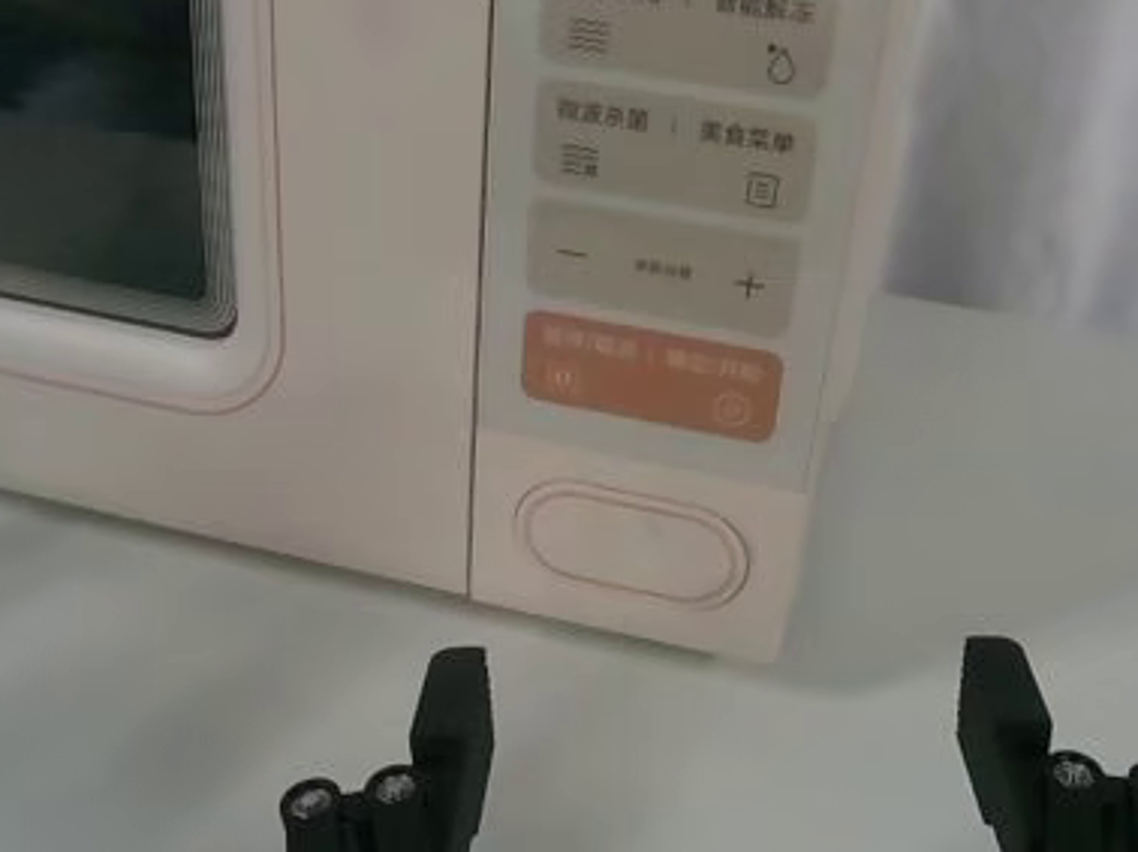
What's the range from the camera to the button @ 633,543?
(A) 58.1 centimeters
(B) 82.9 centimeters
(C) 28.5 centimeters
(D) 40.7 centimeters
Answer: C
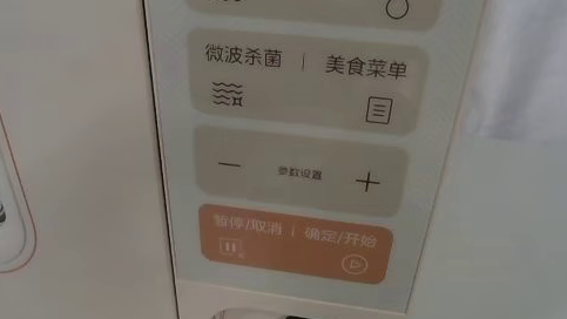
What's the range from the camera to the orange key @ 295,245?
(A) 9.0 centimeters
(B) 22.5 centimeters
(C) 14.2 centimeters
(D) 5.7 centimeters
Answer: C
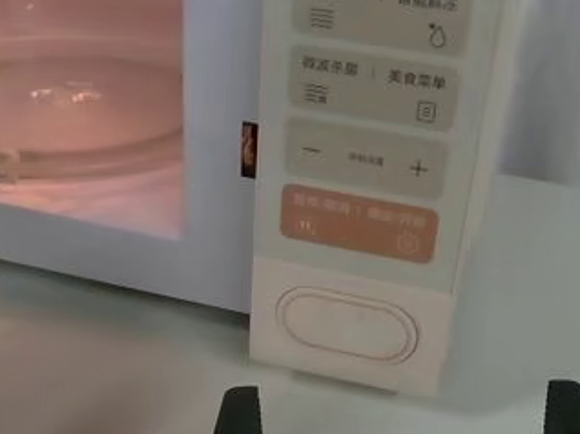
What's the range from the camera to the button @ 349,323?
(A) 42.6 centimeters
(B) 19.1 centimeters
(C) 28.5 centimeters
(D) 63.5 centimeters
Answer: C
